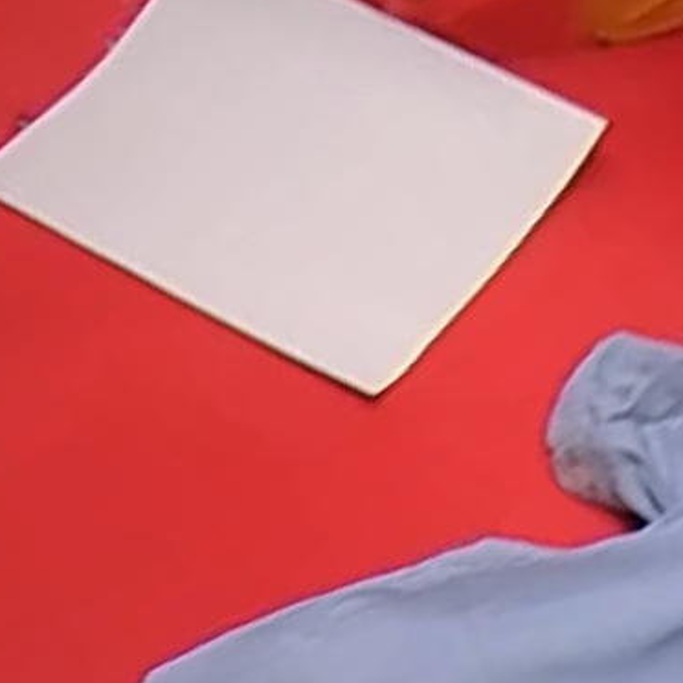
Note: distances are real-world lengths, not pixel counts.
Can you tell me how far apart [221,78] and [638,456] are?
30.9 centimetres

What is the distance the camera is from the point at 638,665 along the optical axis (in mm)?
560

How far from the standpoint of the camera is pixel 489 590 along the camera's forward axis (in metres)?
0.57

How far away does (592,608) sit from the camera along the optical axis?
0.57 m

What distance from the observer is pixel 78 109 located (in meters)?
0.78

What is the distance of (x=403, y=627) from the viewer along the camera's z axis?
561mm

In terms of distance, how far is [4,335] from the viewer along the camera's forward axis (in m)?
0.70

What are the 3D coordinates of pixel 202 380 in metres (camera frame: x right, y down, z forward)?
(-0.070, 0.020, 0.740)

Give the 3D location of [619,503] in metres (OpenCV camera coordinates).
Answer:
(0.114, 0.067, 0.611)

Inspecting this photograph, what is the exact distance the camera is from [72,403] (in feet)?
2.41

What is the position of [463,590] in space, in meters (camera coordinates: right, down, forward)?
(0.047, 0.097, 0.572)

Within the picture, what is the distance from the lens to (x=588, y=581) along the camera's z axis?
0.57 meters

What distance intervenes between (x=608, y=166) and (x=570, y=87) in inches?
2.75

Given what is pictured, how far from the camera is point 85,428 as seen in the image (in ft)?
2.45

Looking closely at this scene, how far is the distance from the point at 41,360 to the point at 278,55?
0.665 ft
